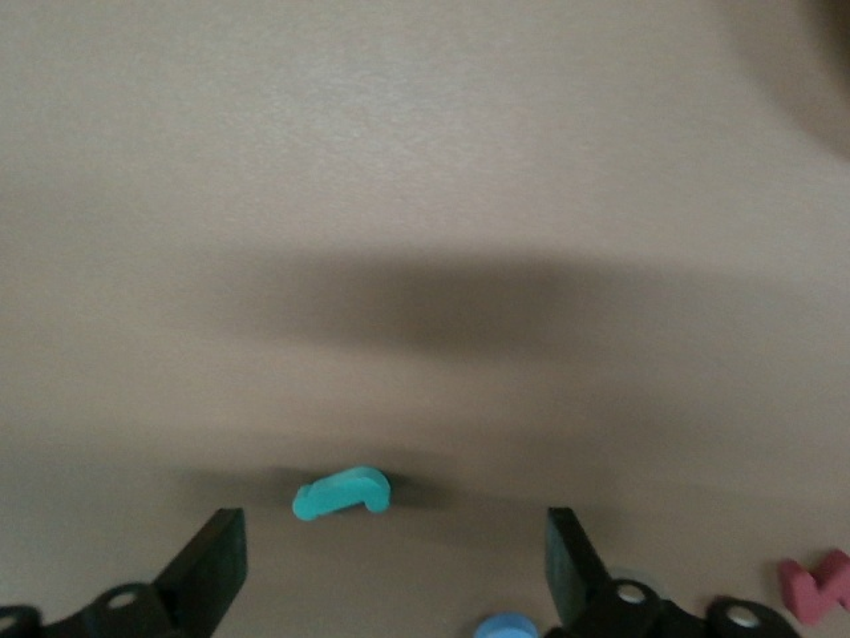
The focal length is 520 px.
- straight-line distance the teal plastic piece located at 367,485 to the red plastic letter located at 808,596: 163 mm
